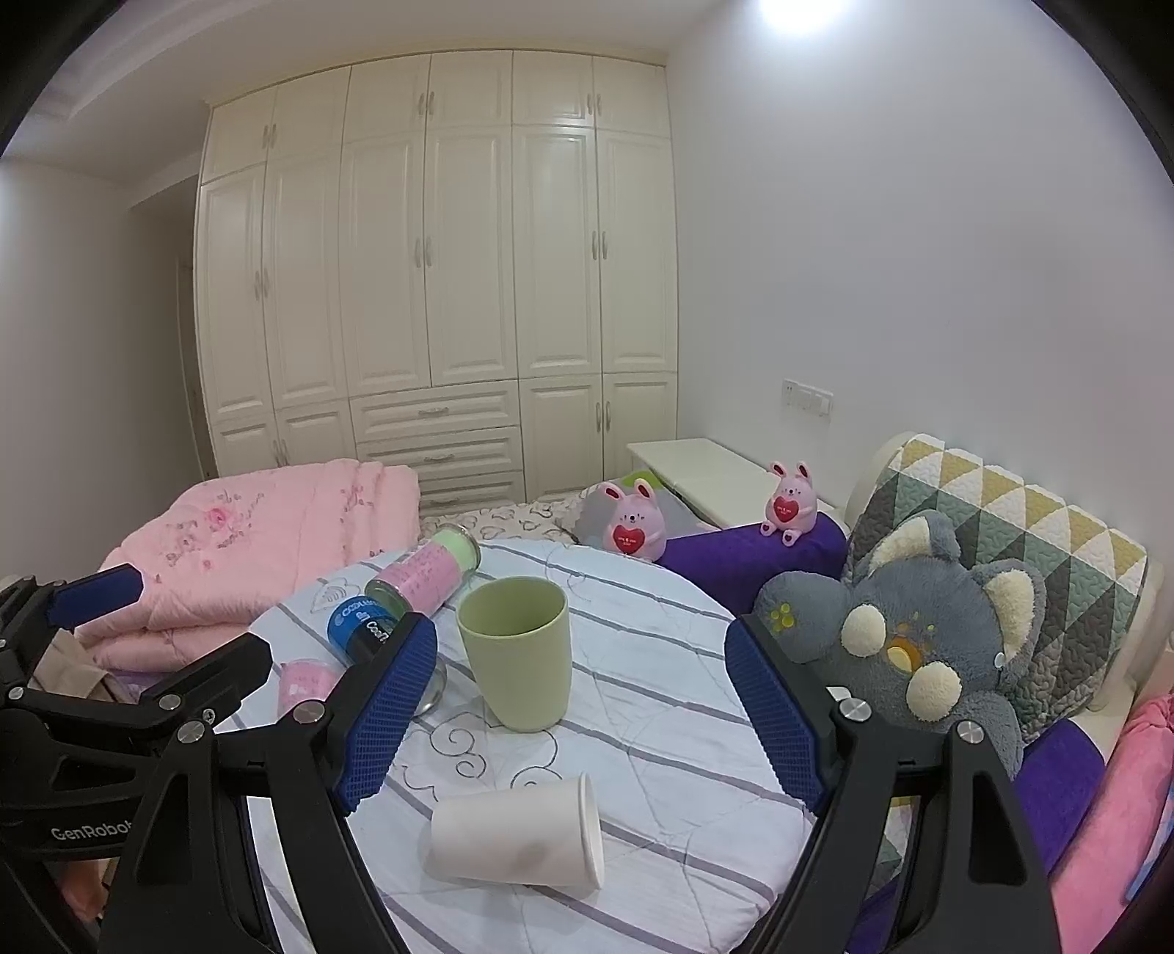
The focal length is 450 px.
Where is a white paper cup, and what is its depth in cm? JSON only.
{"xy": [536, 833], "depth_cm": 17.9}
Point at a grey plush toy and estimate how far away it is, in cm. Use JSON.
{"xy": [935, 641], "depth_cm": 50.8}
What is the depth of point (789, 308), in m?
1.270
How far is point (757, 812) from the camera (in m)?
0.227
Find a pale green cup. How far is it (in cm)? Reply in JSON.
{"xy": [515, 621], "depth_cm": 33.8}
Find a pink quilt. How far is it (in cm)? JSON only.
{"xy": [242, 541], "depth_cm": 90.2}
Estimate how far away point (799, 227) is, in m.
1.113
